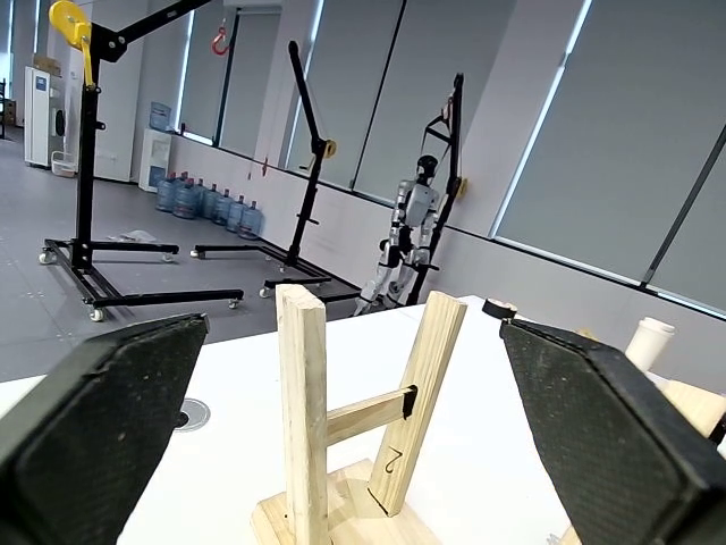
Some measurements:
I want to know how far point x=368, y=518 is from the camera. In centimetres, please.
Roughly 29.6 centimetres from the viewpoint.
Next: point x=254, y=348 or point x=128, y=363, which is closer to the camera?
Point x=128, y=363, I think.
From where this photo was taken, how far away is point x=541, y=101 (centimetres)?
The depth is 230.3 centimetres.
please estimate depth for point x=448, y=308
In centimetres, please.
The camera is 25.0 centimetres from point x=448, y=308.
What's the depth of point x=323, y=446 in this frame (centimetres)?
The depth is 19.3 centimetres.
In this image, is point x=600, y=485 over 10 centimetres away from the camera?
No.
